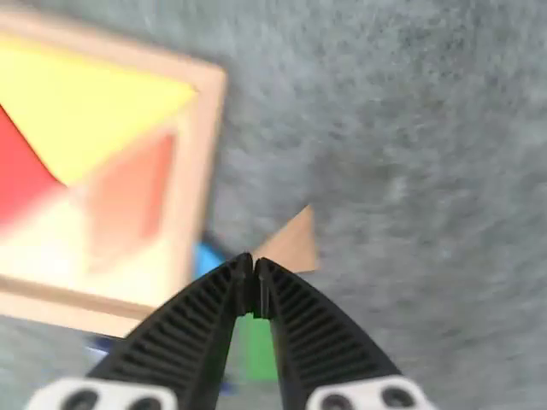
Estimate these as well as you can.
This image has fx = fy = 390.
1. Please tell me the depth of the tan triangle at pixel column 291, row 243 as seen from the camera. (in inches) Roughly is fine. Tell me briefly.
7 in, roughly.
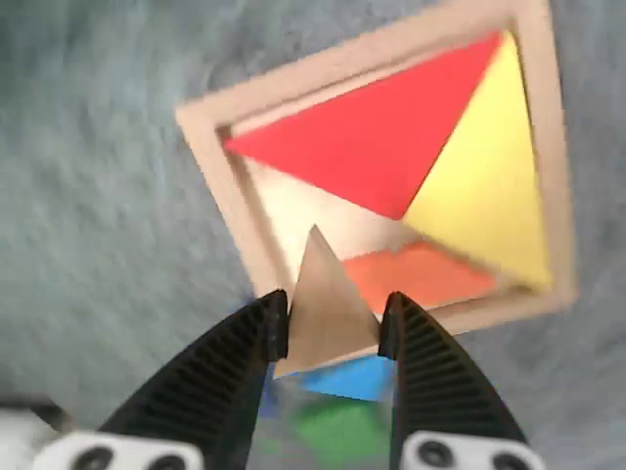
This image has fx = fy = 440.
2. Please tell me the depth of the red triangle at pixel column 378, row 163 as seen from the camera. (in inches) Roughly is fine. Tell me briefly.
6 in, roughly.
